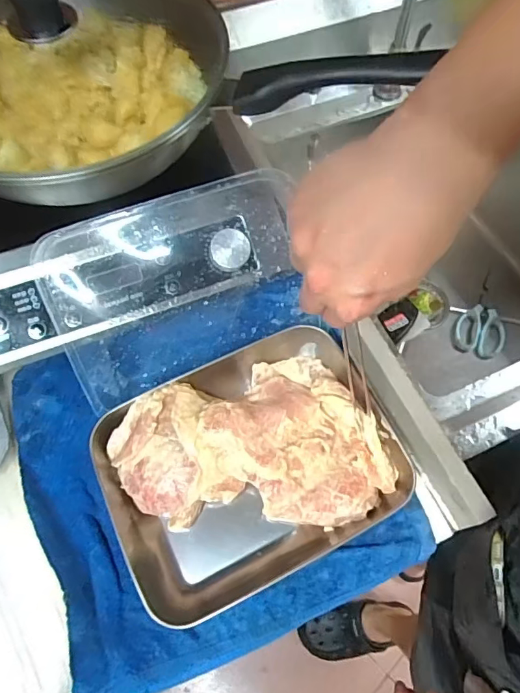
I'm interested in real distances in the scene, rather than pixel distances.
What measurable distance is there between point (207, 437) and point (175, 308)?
5.14 inches

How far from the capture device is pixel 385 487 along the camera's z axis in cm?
44.0

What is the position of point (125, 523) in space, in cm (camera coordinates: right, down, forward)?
(-12.2, 16.0, 42.9)

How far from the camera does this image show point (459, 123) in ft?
0.676

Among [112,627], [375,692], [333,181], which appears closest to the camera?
[333,181]

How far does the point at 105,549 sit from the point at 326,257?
1.111 feet

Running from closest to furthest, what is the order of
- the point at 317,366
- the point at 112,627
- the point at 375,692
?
the point at 112,627 → the point at 317,366 → the point at 375,692

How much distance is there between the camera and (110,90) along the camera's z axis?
484 mm

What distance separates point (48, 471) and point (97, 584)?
0.117 meters

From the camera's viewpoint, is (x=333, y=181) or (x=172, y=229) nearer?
(x=333, y=181)

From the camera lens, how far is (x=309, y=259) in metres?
0.263

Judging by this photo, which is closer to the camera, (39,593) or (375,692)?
(39,593)

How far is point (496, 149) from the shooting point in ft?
0.704

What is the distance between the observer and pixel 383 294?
0.844 feet

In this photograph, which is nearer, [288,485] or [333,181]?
[333,181]

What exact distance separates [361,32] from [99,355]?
63.4 cm

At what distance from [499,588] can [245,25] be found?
71.3cm

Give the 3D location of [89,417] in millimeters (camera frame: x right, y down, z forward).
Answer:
(-174, 72, 482)

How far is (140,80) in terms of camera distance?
477 millimetres

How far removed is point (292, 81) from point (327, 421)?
303 mm

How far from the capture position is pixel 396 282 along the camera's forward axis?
0.253 metres

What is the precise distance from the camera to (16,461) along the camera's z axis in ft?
1.551

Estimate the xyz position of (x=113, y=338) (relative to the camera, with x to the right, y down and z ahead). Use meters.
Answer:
(-0.142, -0.008, 0.457)
